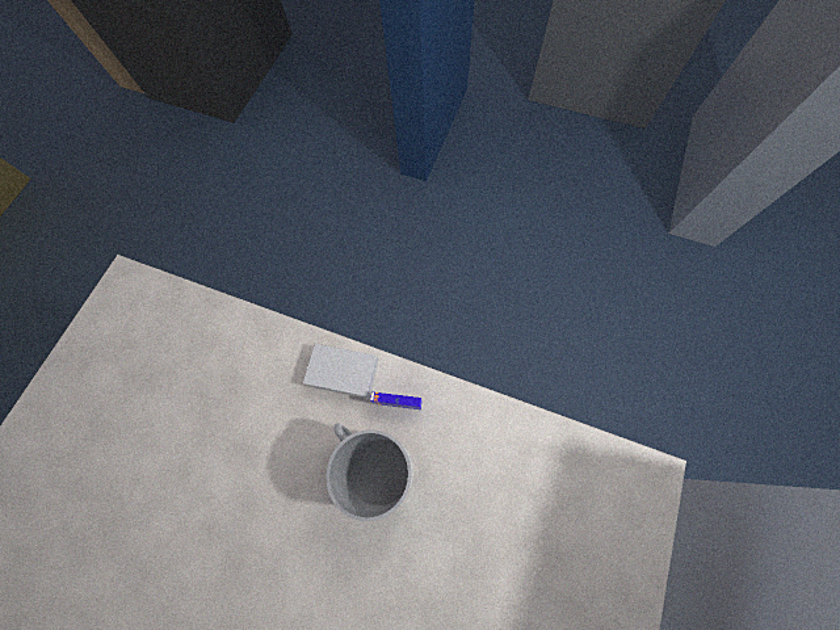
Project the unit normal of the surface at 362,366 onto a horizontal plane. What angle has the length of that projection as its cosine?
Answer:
90 degrees
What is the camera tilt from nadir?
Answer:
20 degrees
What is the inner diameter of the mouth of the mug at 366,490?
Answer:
90 millimetres
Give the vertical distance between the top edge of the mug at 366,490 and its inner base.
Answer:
99 millimetres
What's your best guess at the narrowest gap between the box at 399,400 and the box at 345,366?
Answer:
8 millimetres
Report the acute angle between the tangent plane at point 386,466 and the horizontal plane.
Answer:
0 degrees
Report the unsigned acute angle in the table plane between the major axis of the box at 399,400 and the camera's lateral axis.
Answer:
7 degrees
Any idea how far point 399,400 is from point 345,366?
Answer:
95 millimetres
